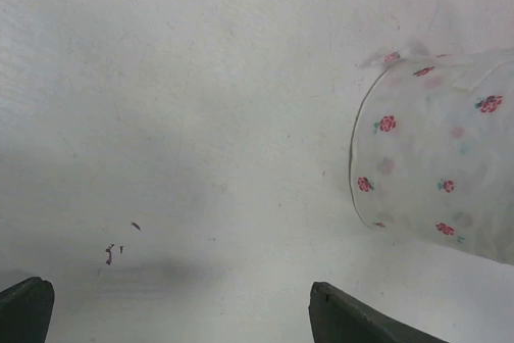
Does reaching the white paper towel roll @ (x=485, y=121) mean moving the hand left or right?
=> right
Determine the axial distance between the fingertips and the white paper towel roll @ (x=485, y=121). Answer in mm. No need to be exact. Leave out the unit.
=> 89
